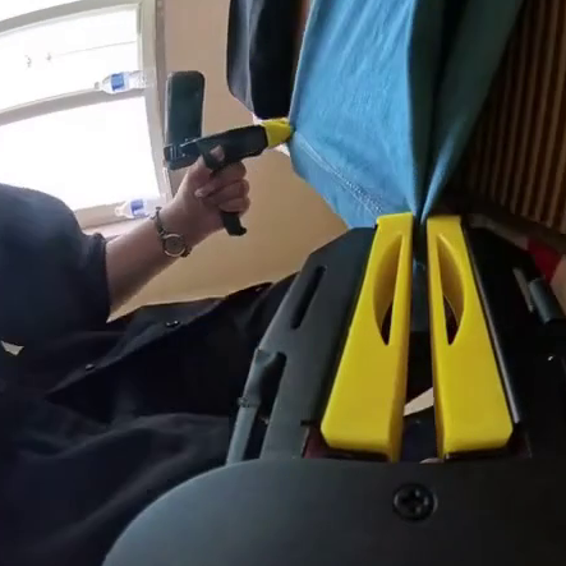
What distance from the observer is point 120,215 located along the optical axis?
163.3cm

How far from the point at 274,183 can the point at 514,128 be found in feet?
4.774

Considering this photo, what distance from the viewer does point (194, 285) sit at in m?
1.800

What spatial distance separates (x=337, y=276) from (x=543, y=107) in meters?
0.136

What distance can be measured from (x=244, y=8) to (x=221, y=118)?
0.826 meters

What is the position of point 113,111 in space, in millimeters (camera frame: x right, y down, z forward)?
(-796, -688, 1435)

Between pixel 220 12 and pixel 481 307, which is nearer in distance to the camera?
pixel 481 307

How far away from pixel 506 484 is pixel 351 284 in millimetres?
59

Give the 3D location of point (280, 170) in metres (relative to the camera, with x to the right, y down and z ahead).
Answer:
(-0.025, -0.474, 1.512)

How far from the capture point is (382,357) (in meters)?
0.074

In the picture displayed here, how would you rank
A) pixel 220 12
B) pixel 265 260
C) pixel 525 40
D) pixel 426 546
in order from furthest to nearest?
pixel 265 260 > pixel 220 12 > pixel 525 40 > pixel 426 546

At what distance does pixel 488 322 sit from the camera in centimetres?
7.2

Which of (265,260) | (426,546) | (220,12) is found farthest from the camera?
(265,260)

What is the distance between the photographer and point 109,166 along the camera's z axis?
157.8 cm

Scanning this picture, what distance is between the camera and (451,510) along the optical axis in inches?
1.73

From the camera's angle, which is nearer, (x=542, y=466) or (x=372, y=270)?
(x=542, y=466)

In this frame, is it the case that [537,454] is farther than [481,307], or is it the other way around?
[481,307]

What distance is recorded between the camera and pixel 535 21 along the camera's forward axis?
0.358 ft

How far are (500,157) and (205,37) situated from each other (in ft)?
4.568

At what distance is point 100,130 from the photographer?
148.0 cm

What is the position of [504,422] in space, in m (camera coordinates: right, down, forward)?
(0.039, 0.028, 0.056)

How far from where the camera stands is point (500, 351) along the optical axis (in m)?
0.066

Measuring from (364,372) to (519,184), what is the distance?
15.0 centimetres
